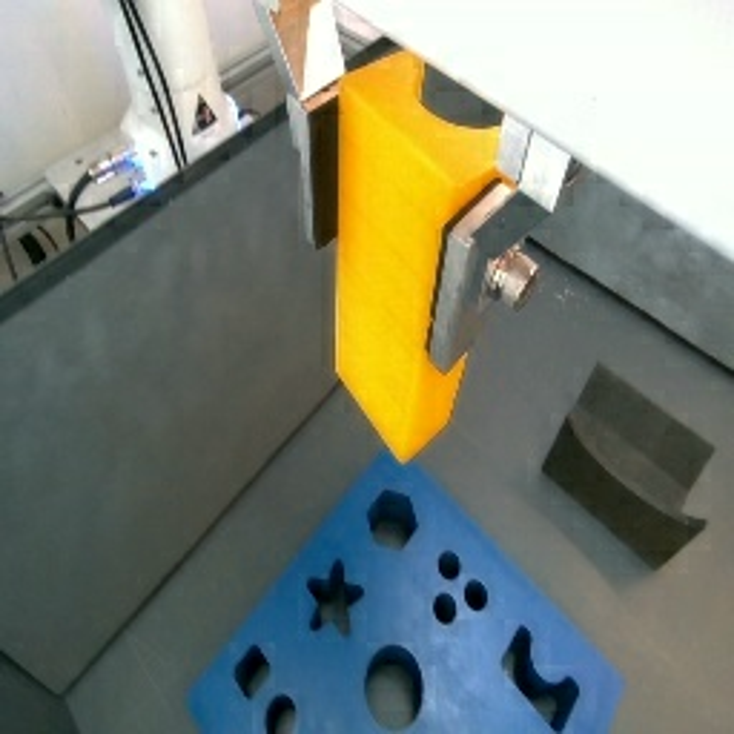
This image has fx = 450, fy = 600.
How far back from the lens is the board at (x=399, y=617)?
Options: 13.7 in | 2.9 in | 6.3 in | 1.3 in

13.7 in

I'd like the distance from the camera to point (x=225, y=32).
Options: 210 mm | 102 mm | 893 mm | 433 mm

893 mm

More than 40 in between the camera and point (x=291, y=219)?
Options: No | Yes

No

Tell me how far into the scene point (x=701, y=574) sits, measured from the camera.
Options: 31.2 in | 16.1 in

16.1 in

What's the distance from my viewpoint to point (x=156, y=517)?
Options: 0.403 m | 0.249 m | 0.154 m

0.403 m

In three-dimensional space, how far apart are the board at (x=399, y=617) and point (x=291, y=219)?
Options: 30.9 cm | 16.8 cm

30.9 cm

